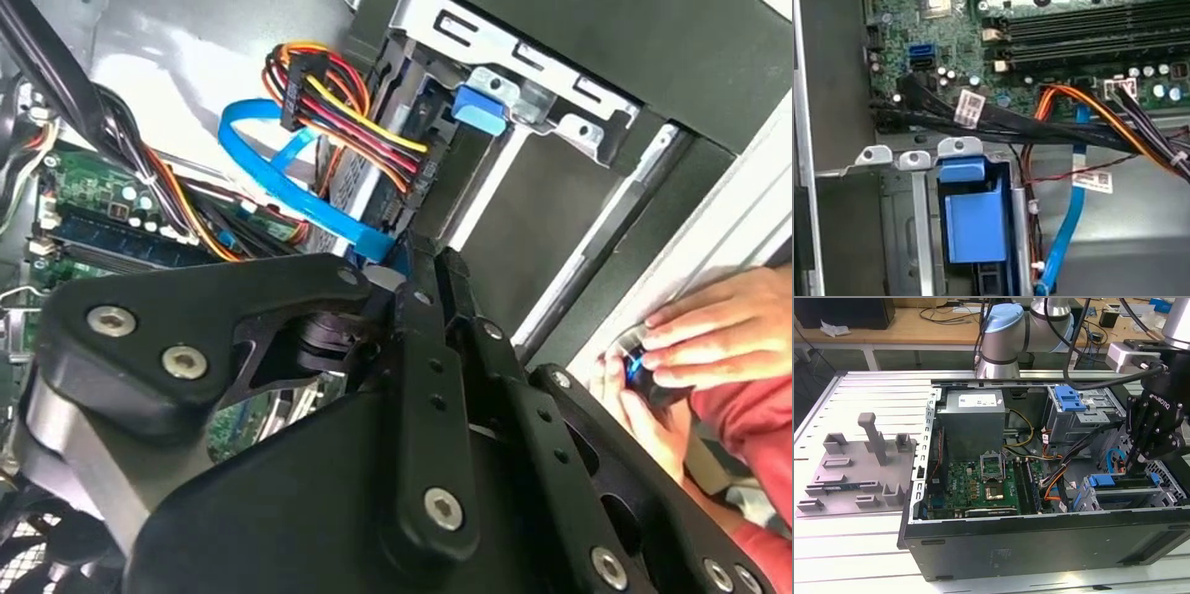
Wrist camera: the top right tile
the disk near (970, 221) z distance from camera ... 18.4cm
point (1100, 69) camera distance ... 31.2cm
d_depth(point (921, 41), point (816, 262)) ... 14.8cm
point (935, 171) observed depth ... 18.9cm
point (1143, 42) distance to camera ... 30.9cm
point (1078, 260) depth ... 33.8cm
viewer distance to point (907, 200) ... 34.1cm
